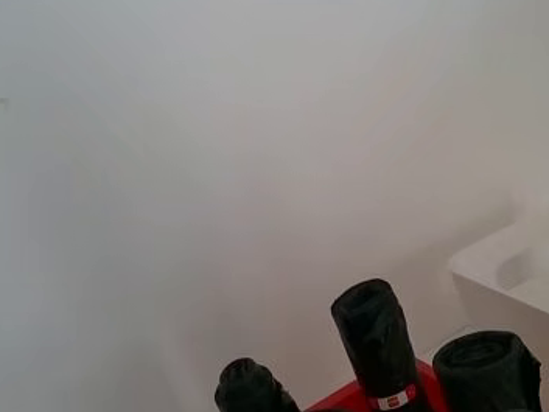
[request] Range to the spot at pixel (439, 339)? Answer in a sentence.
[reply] It's roughly 618 mm from the lens.
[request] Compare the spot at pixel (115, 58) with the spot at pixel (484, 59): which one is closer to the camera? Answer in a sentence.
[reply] The spot at pixel (115, 58) is closest.
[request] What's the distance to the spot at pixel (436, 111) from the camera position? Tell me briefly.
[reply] Roughly 581 mm from the viewpoint.
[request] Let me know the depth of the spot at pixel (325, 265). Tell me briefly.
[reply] About 560 mm.
